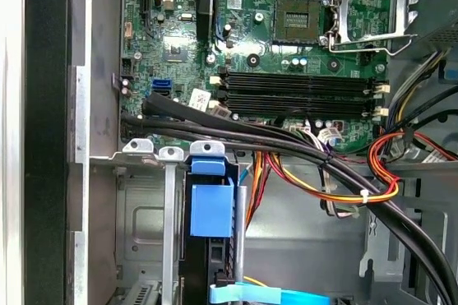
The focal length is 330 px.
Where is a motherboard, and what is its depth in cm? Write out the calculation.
Position in the image: (238, 58)
Opposite edges: (122, 60), (385, 77)
Size in the image = √((385 - 122)² + (77 - 60)²) = 264 px
Physical size ≈ 24.3 cm
Depth = focal length × physical size / size in the image = 330 × 24.3 / 264 = 30.4 cm
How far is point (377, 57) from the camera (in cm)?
29.8
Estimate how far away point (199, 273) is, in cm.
17.0
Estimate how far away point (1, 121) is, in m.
0.313
